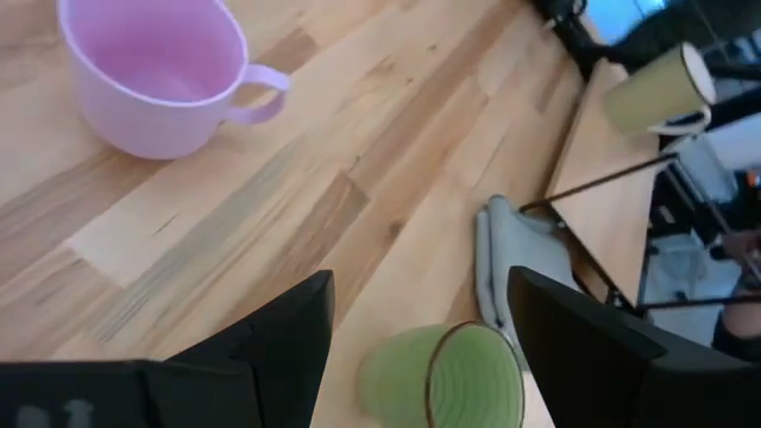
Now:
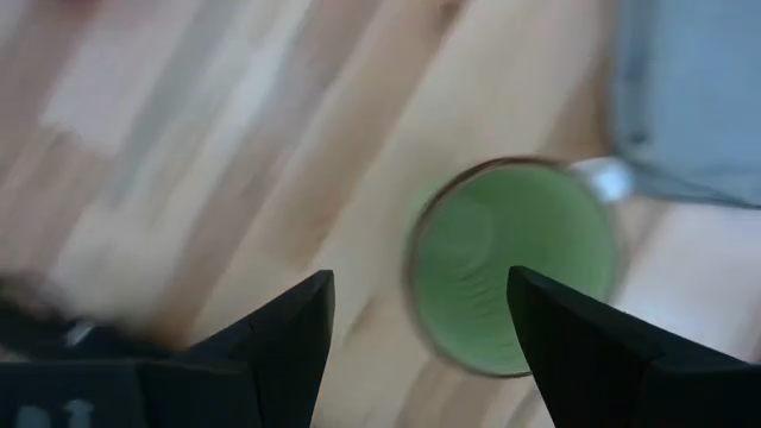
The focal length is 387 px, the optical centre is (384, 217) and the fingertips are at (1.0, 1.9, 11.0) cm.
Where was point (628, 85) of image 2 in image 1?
[490, 289]
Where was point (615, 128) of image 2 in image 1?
[487, 315]
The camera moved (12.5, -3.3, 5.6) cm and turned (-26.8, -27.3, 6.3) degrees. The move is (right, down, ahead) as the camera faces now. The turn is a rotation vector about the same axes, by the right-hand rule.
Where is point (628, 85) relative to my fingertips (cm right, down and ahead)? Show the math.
Same point in image 1: (490, 289)
Lens distortion: small
Without the rotation = (490, 289) rotated by (26.8, 27.3, -6.3) degrees = (752, 63)
Disparity in x = 752 − 628 = 124 px
Pixels from centre = 752 − 384 = 368 px
Depth = (focal length × move right − pixels from centre × move ahead) ÷ disparity = (387 × 12.5 − 368 × 5.6) ÷ 124 = (4837.5 − 2060.8) ÷ 124 = 2776.7 ÷ 124 = 22.4 cm
Right of the camera ≈ 14.3 cm
Down from the camera ≈ -7.8 cm
From the fingertips = (right, down, depth) − fingertips = (14.3, -7.8, 22.4) − (1.0, 1.9, 11.0) = (13.3, -9.7, 11.4) cm
Between the fingers? no
